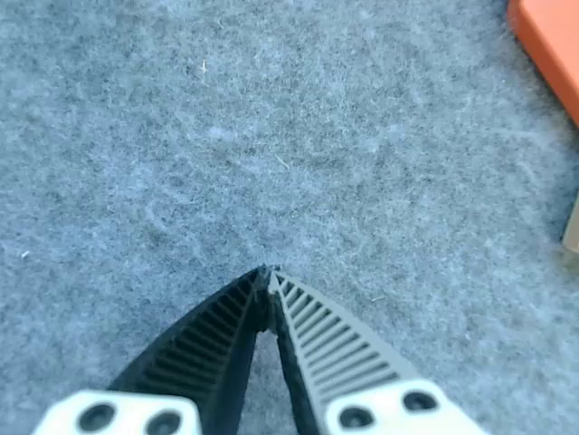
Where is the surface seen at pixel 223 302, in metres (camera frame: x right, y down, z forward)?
(-0.018, 0.023, 0.111)

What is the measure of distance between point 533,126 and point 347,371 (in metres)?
0.103

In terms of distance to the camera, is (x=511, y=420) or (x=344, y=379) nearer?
(x=344, y=379)

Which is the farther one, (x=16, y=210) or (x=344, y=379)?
(x=16, y=210)

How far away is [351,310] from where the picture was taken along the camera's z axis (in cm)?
13.0

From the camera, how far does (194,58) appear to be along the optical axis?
0.136 meters

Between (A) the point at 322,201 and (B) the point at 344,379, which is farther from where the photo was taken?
(A) the point at 322,201

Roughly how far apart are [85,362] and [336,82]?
0.120m

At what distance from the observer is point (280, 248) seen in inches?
5.17

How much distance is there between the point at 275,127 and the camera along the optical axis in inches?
5.28

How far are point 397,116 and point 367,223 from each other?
1.43 inches

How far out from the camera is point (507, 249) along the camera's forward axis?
0.130 m

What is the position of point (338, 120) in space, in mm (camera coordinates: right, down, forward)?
(16, -32, 134)

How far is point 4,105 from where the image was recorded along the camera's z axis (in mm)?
136

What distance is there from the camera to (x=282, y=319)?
10.3 centimetres

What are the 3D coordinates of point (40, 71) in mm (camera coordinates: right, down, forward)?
(-83, -49, 137)

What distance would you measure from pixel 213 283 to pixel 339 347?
5.5cm

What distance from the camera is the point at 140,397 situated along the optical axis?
0.074 m

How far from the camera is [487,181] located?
13.1cm

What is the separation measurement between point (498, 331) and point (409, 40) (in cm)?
9.7

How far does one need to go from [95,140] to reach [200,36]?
0.159ft
